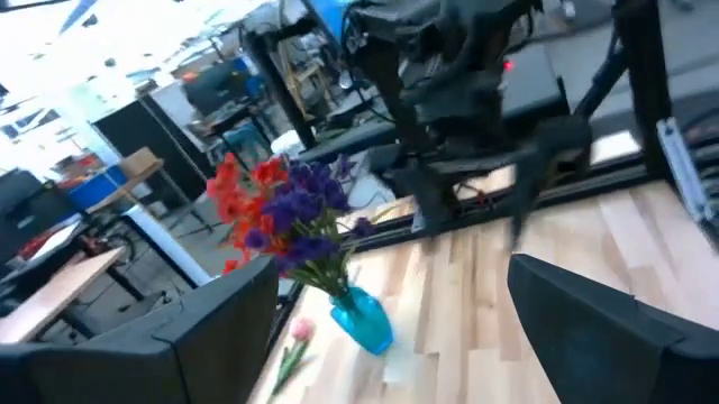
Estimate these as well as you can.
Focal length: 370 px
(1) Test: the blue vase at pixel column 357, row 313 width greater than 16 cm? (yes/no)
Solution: No.
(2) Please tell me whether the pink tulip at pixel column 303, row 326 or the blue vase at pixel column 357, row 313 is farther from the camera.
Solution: The pink tulip.
